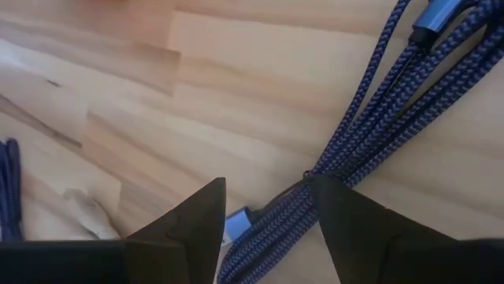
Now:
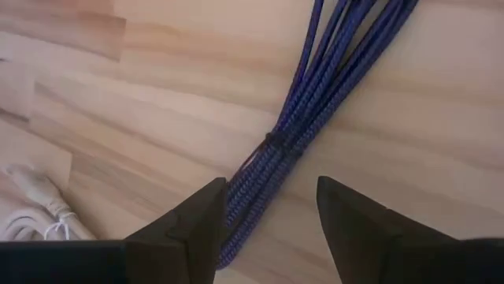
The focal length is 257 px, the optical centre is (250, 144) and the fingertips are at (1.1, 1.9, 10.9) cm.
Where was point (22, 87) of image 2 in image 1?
[75, 113]
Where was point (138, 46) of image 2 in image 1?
[191, 82]
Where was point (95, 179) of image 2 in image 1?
[144, 210]
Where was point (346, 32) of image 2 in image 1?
[407, 88]
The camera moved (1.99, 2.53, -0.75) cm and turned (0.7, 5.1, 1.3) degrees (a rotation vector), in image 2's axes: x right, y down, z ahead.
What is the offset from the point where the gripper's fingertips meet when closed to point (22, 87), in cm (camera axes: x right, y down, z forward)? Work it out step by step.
Same point in image 1: (75, 113)
Lens distortion: small
With the camera's turn undone = (75, 113) rotated by (-0.7, -5.1, -1.3) degrees = (39, 119)
Shift in y = 119 - 87 = 32 px
Pixels from centre = 119 - 144 = -25 px
Depth = (focal length * move down - pixels from centre * move ahead) / shift = (257 * 2.53 - (-25) * (-0.75)) / 32 = (650.21 - 18.75) / 32 = 631.46 / 32 = 19.7 cm
Right of the camera ~ -17.8 cm
Down from the camera ~ -4.4 cm
Offset = (right, down, depth) - fingertips = (-17.8, -4.4, 19.7) - (1.1, 1.9, 10.9) = (-18.9, -6.3, 8.8) cm
Between the fingers? no
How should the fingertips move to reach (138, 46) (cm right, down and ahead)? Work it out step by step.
Same point in image 1: (191, 82)
Lens distortion: small
With the camera's turn undone = (191, 82) rotated by (-0.7, -5.1, -1.3) degrees = (165, 85)
Shift in y = 85 - 46 = 39 px
Pixels from centre = 85 - 144 = -59 px
Depth = (focal length * move down - pixels from centre * move ahead) / shift = (257 * 2.53 - (-59) * (-0.75)) / 39 = (650.21 - 44.25) / 39 = 605.96 / 39 = 15.5 cm
Right of the camera = (x - centre x) * depth / focal length = (138 - 250) * 15.5 / 257 = -6.8 cm
Down from the camera = (y - centre y) * depth / focal length = (46 - 144) * 15.5 / 257 = -5.9 cm
Offset = (right, down, depth) - fingertips = (-6.8, -5.9, 15.5) - (1.1, 1.9, 10.9) = (-7.9, -7.8, 4.6) cm
Between the fingers? no
